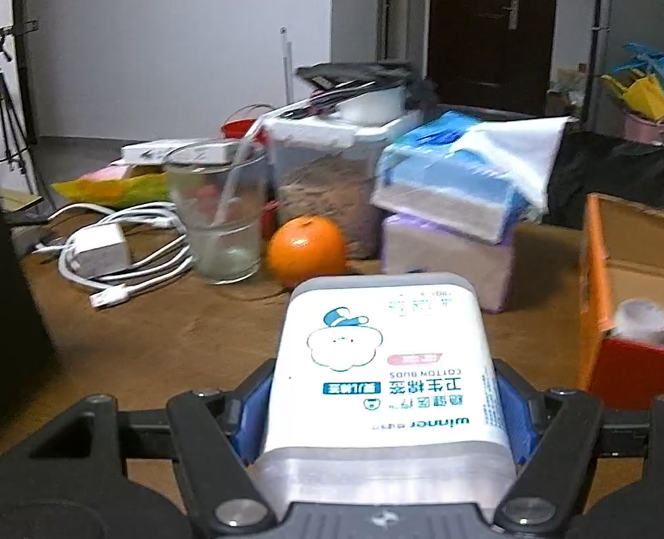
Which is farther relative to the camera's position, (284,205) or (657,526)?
(284,205)

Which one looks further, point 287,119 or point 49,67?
point 49,67

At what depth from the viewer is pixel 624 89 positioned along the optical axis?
213.7 centimetres

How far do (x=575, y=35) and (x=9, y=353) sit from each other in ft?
15.248

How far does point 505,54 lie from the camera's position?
399.6cm

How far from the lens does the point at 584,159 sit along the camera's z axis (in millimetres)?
1279

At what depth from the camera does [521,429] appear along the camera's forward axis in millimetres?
102

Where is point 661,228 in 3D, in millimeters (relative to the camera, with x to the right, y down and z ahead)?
(305, -36, 385)

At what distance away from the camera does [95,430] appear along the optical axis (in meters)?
0.083

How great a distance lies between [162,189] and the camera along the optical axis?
0.516m

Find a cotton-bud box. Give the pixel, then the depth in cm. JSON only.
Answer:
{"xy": [382, 362], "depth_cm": 12.1}

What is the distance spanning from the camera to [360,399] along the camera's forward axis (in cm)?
11.3

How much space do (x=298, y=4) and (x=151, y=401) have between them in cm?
255.8

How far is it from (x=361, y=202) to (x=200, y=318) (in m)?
0.165

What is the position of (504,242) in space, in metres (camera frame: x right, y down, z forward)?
(0.125, -0.019, 0.343)

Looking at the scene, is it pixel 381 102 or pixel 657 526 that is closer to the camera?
pixel 657 526

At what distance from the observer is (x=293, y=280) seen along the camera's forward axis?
386 millimetres

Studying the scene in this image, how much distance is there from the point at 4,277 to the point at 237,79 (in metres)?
2.673
